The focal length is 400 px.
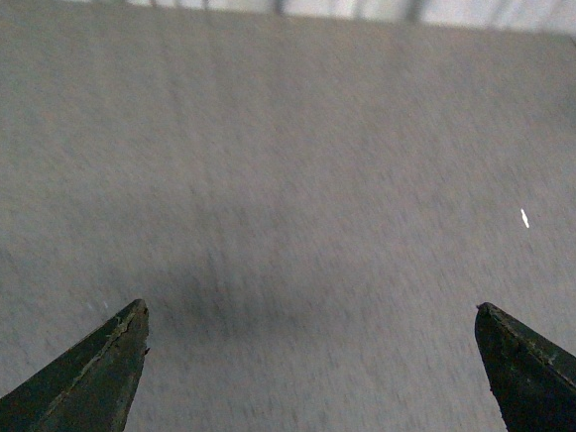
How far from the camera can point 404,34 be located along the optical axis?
0.56 meters

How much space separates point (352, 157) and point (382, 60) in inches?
7.33

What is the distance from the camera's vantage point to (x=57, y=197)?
0.35 m

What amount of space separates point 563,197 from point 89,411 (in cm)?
45.9

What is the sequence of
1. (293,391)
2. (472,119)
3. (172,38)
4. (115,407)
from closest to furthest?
(115,407), (293,391), (472,119), (172,38)

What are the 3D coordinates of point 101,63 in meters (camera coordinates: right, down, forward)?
(-0.225, -0.184, 0.473)

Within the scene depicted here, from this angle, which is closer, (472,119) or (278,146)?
(278,146)

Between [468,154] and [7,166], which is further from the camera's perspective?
[468,154]

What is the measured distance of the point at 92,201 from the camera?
1.154ft

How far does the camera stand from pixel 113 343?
0.258 feet

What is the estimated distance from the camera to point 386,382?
28.2 centimetres

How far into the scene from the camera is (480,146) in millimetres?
434

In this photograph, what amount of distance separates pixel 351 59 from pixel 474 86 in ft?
0.51

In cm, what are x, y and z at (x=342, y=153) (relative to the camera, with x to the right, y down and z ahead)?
(5.6, -6.5, 41.3)

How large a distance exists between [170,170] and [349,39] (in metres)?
0.32

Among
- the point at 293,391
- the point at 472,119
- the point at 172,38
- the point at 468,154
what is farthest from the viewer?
the point at 172,38

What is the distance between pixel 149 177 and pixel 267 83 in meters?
0.19

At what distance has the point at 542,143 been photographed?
44.7 cm

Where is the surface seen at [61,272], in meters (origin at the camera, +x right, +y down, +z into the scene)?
(-0.180, 0.045, 0.308)

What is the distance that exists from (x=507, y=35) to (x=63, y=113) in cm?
60.0

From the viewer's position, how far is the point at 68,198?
351 mm

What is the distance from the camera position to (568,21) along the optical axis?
55.7 centimetres

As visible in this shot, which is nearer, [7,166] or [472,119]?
[7,166]
